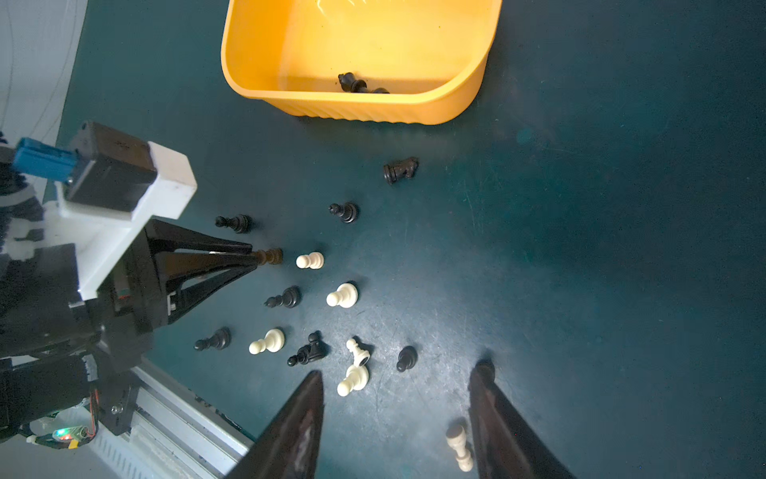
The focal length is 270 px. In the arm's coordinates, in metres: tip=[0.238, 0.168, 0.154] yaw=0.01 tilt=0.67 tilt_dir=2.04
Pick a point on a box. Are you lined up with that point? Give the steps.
Box: pixel (373, 107)
Spot straight below the gripper: (446, 320)
Offset right in the picture ≈ -0.044 m
Offset up in the picture ≈ 0.159 m
Picture right, in the arm's axes = (cos(yaw), sin(yaw)) = (cos(0.01), sin(0.01)) = (1.000, 0.010)
Picture up, in the arm's axes = (-sin(yaw), cos(yaw)) = (-0.010, 1.000)
Move = offset right × picture right + offset up × picture up = -0.044 × (1.000, 0.010) + 0.159 × (-0.010, 1.000) = (-0.046, 0.159) m
Goal = tip + move = (0.238, 0.168) + (-0.046, 0.159) = (0.192, 0.327) m
Length of the move = √((-0.046)² + 0.159²) = 0.166 m
Lined up (within 0.02 m)? 0.166 ≥ 0.02, so no
